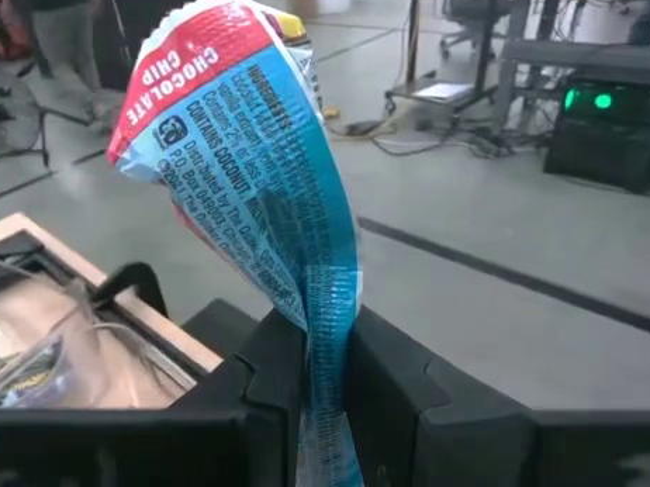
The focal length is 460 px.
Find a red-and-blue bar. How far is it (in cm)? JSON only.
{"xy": [244, 163], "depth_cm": 8.0}
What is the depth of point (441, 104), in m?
2.823
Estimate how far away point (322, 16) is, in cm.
500.4
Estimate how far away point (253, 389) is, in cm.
6.3
